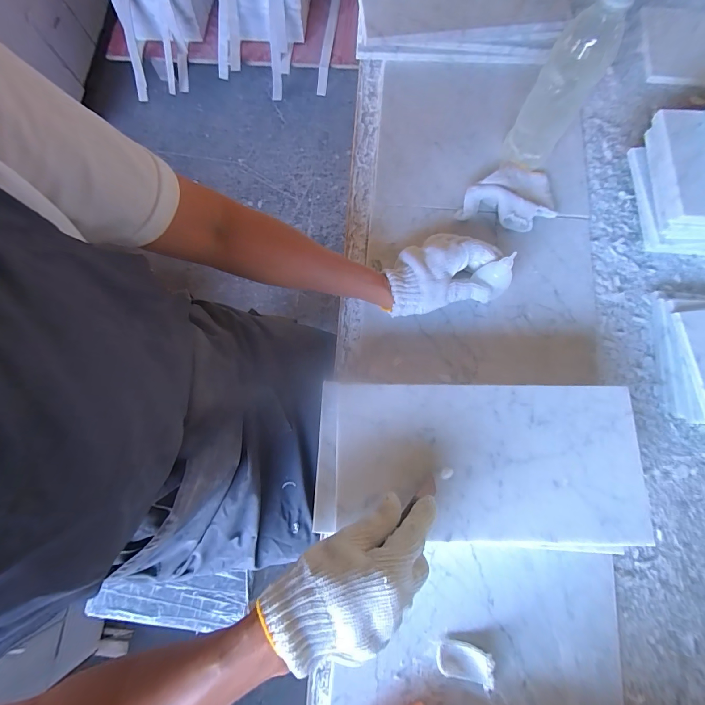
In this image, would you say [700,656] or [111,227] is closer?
[111,227]

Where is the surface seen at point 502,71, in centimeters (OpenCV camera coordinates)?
(23.9, -44.6, 53.8)

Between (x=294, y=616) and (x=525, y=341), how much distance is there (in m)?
0.389

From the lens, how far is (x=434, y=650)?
1.195ft

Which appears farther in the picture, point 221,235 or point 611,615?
point 611,615

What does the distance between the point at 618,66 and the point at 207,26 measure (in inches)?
64.26

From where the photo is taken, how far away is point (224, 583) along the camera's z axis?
52.8 cm

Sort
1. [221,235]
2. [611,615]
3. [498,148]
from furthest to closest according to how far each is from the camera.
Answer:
[498,148], [611,615], [221,235]

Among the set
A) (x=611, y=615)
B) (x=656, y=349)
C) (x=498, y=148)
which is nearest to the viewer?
(x=611, y=615)

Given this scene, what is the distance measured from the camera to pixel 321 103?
157.0 centimetres

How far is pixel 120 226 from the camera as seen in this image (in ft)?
0.818

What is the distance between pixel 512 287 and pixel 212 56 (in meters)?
1.650

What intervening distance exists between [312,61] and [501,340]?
1.491m

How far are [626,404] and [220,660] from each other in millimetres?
424

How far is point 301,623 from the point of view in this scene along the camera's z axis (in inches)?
9.10

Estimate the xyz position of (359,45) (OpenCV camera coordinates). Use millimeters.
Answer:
(11, -495, 546)

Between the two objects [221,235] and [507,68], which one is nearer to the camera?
[221,235]

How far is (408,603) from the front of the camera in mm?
256

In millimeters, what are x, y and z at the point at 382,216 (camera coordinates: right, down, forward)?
(43, -195, 488)

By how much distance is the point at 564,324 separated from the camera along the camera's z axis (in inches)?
17.70

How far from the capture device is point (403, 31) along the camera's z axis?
0.533 metres

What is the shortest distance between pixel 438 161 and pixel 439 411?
38.6 centimetres

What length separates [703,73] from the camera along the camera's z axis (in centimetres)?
54.5
